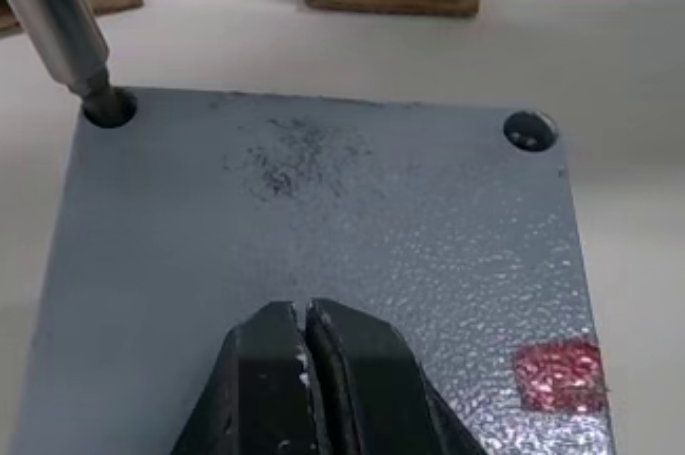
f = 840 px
width of the red sticker at (557,376) ... 1 centimeter
